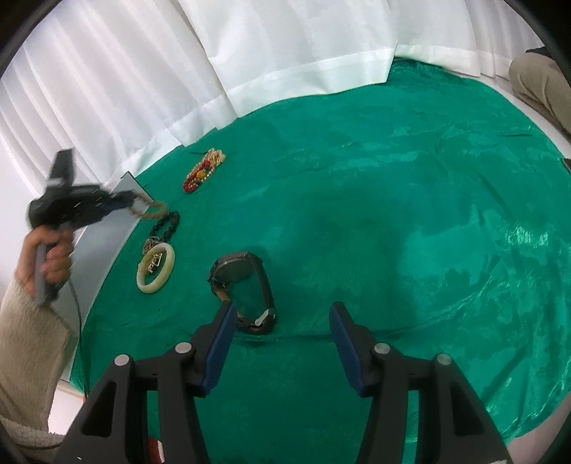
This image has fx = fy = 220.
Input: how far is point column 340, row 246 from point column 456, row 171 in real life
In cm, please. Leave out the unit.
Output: 15.8
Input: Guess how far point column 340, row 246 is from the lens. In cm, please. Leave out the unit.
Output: 17.9
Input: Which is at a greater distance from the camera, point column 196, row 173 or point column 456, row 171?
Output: point column 196, row 173
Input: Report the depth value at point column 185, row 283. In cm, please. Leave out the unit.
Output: 22.7
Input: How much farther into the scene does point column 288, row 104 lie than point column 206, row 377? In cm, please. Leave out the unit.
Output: 37.9
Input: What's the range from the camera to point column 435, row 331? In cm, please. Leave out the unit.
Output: 10.9
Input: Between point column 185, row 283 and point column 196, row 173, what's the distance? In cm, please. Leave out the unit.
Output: 24.6
